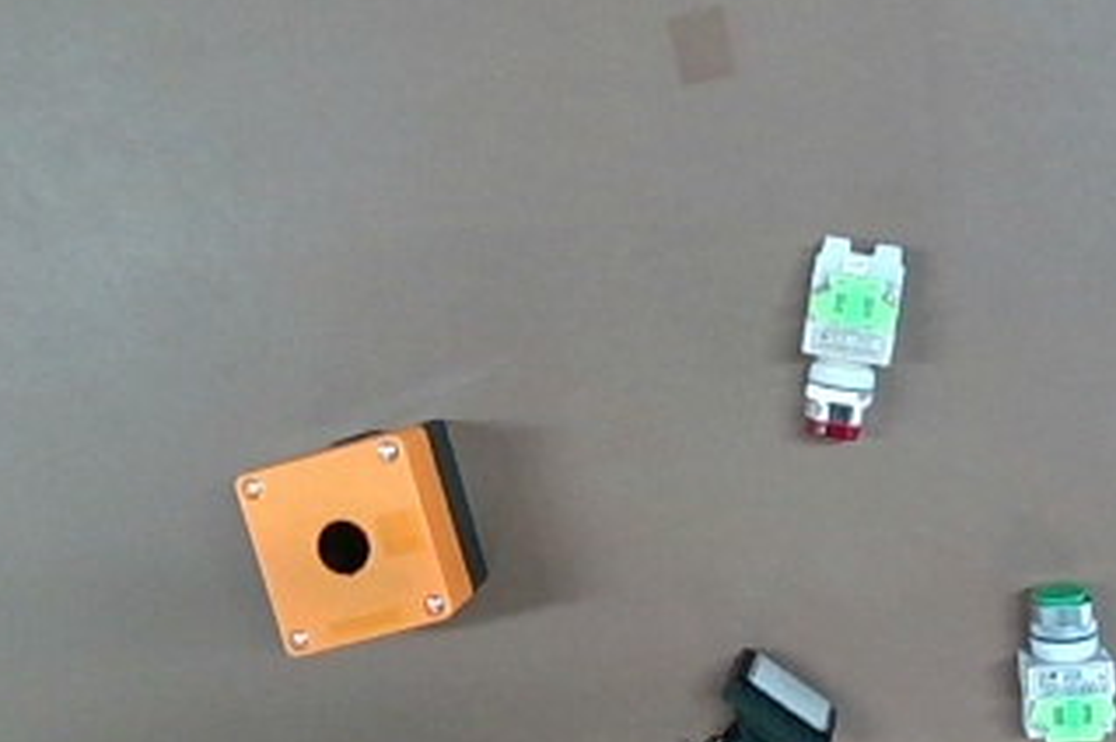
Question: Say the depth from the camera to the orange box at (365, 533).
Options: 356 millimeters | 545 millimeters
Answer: 545 millimeters

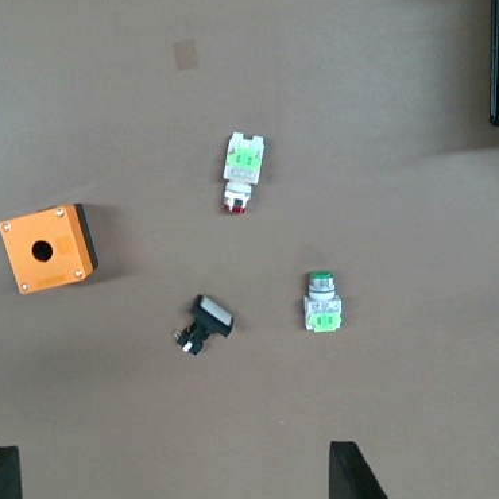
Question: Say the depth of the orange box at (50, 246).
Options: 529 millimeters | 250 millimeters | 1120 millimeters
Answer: 529 millimeters

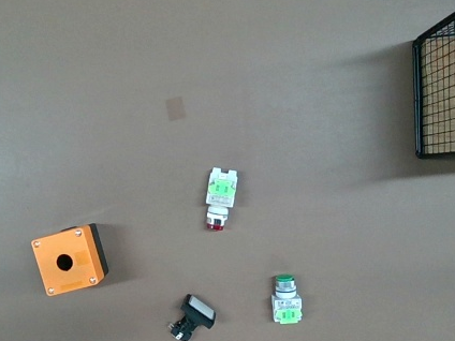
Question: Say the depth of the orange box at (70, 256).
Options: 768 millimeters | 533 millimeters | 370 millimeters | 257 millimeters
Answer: 533 millimeters

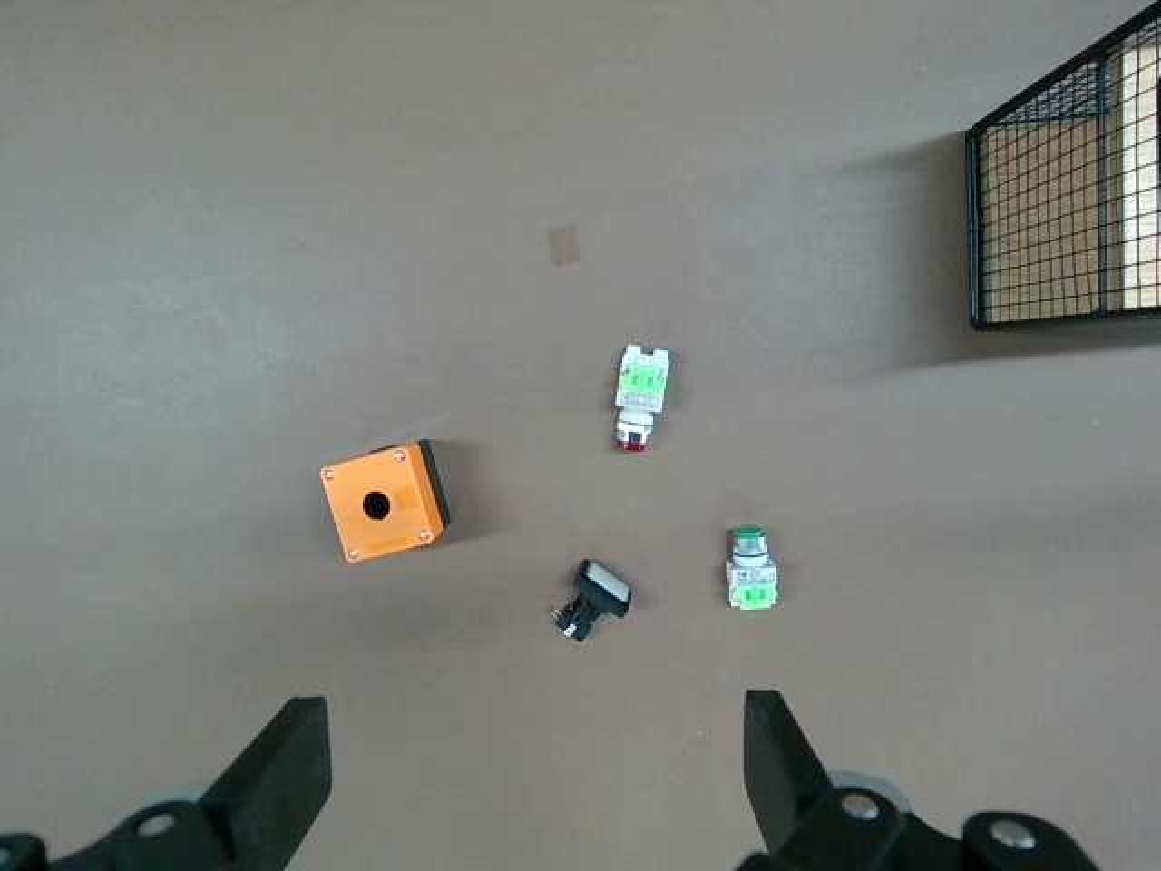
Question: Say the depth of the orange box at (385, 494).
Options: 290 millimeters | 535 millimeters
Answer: 535 millimeters

